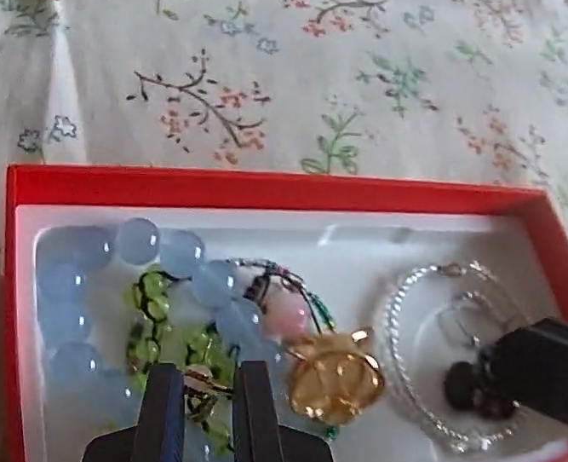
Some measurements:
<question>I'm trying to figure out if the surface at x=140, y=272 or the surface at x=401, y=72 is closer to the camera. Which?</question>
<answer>The surface at x=140, y=272.</answer>
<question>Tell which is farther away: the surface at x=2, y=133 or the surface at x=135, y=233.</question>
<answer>The surface at x=2, y=133.</answer>
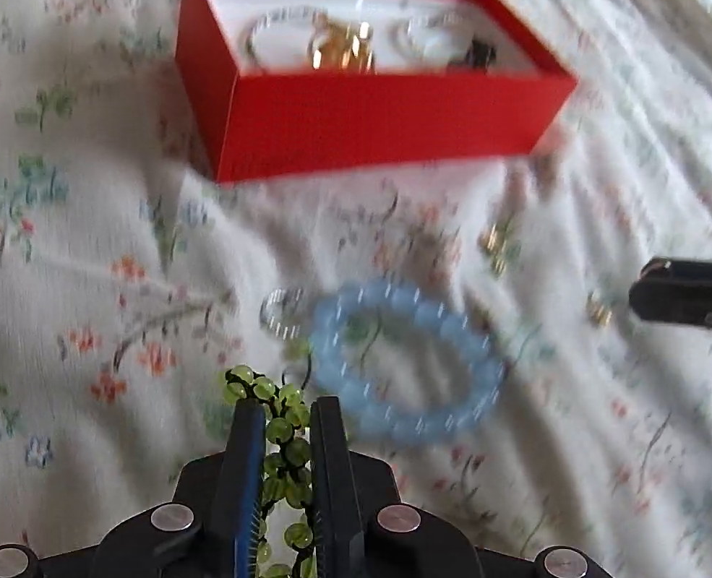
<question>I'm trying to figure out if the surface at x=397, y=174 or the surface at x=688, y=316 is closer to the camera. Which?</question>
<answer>The surface at x=688, y=316.</answer>
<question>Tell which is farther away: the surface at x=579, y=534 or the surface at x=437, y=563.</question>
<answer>The surface at x=579, y=534.</answer>
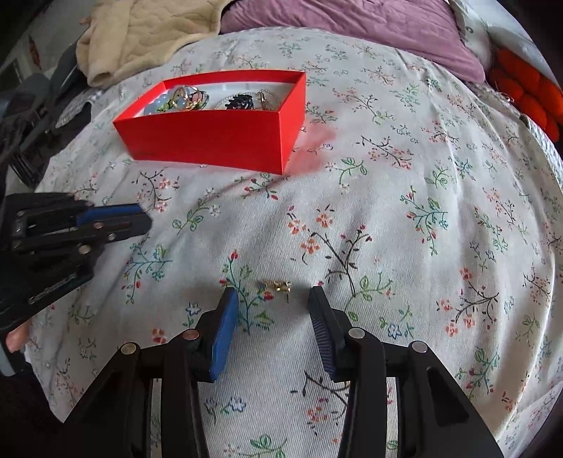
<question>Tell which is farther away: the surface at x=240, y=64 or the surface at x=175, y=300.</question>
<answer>The surface at x=240, y=64.</answer>
